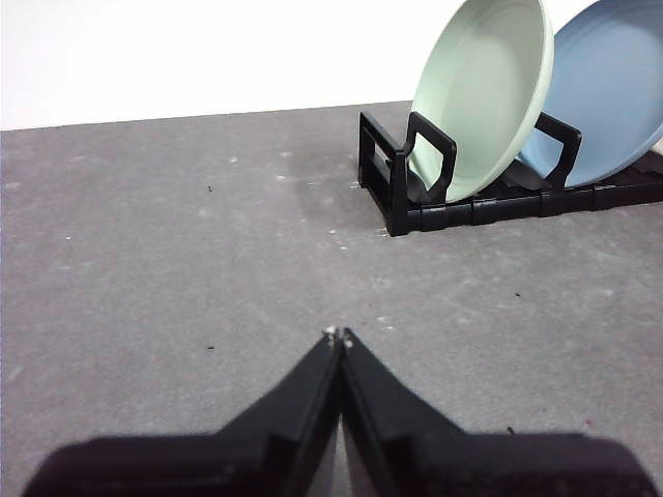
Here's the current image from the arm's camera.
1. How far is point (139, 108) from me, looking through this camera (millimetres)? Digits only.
716
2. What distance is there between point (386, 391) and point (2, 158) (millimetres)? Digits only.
668
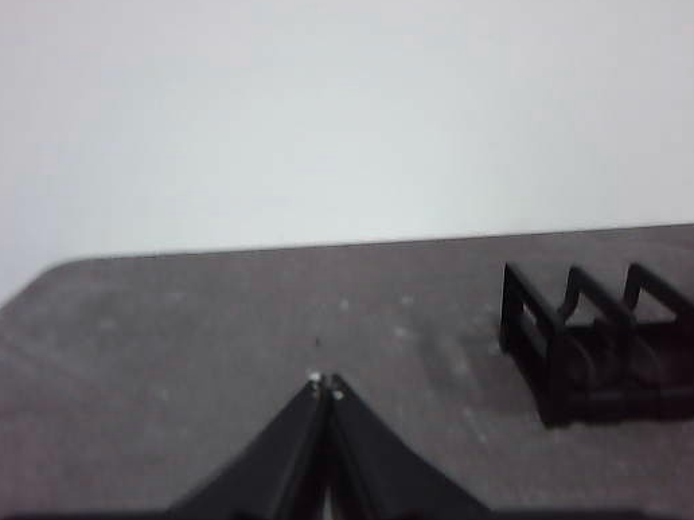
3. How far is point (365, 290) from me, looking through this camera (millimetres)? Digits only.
679
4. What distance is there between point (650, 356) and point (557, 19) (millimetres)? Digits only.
459
